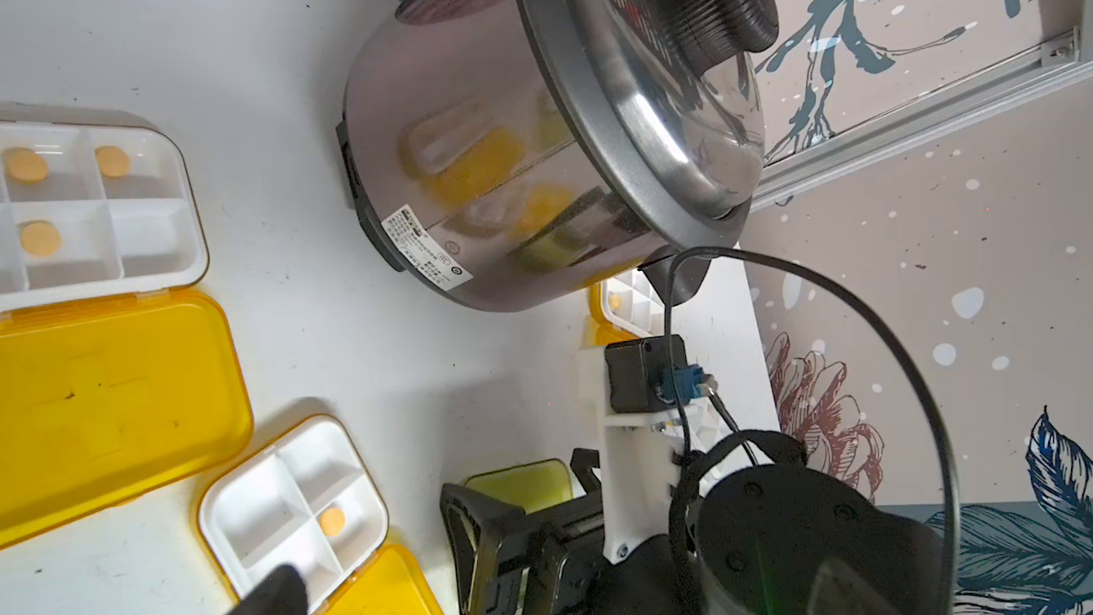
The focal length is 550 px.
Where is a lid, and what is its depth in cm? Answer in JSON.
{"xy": [66, 406], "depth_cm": 20.3}
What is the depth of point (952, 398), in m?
0.627
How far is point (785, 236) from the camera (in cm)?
80.5
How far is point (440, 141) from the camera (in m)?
0.251
